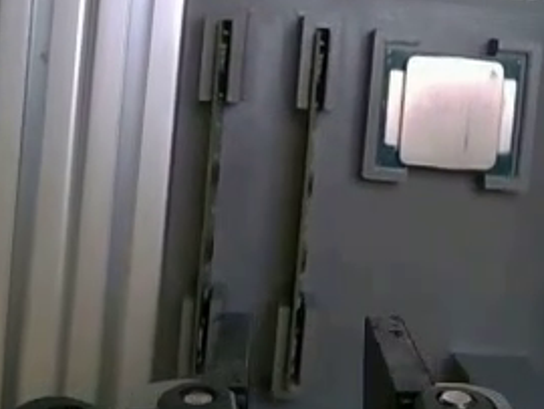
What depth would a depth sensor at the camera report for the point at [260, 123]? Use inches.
It's about 12 inches away.
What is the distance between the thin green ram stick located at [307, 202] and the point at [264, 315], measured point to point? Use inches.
approx 2 inches
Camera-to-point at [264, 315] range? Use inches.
Depth: 13 inches.
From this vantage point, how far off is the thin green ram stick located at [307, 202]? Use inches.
Roughly 12 inches.
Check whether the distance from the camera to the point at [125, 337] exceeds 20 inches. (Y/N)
N
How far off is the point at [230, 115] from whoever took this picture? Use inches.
The depth is 12 inches.
